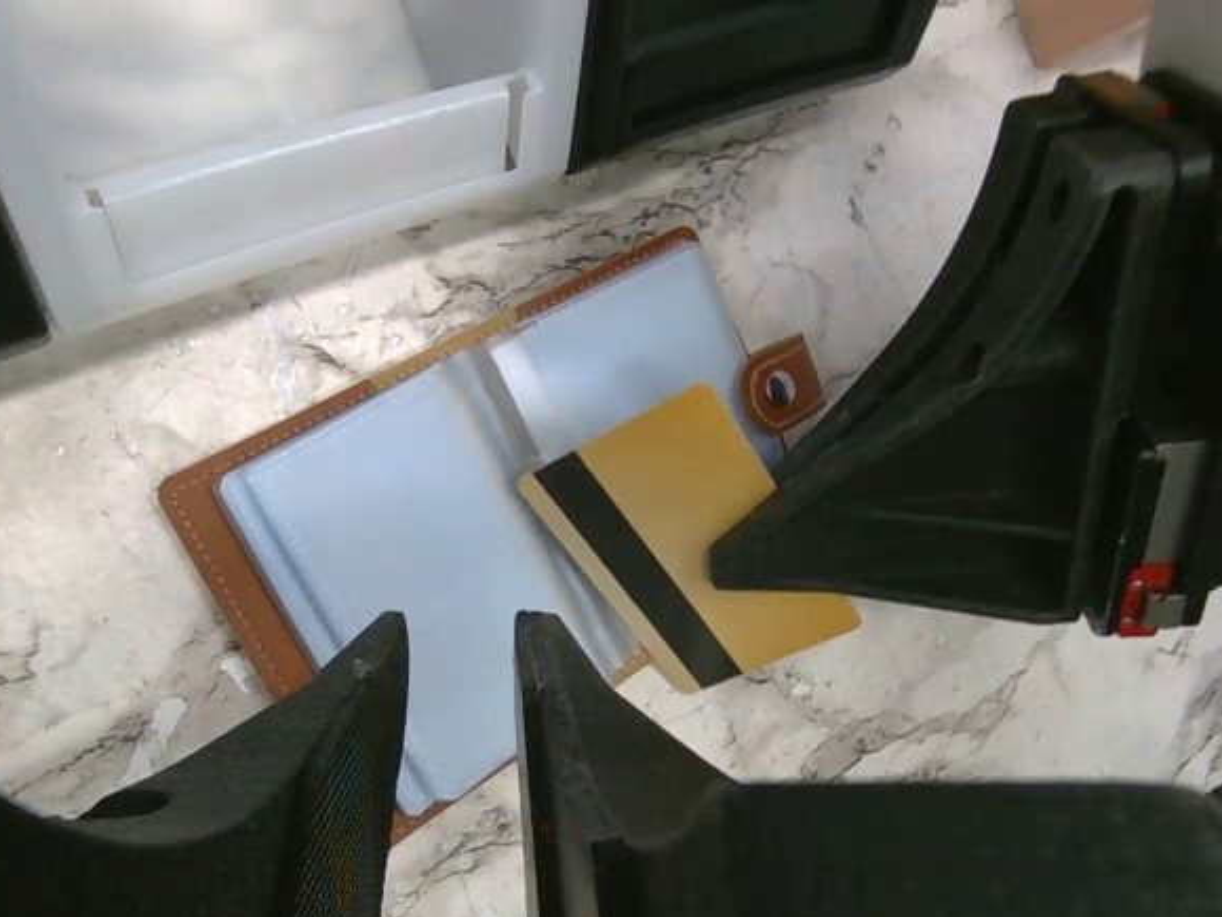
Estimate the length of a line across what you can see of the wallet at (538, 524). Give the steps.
Actual size ≈ 10.2 cm
Opposite edges: (438, 344), (623, 675)
Size in pixels = √((623 - 438)² + (675 - 344)²) = 379 px
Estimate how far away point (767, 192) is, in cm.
27.9
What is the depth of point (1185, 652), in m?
0.349
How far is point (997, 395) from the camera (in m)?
0.183
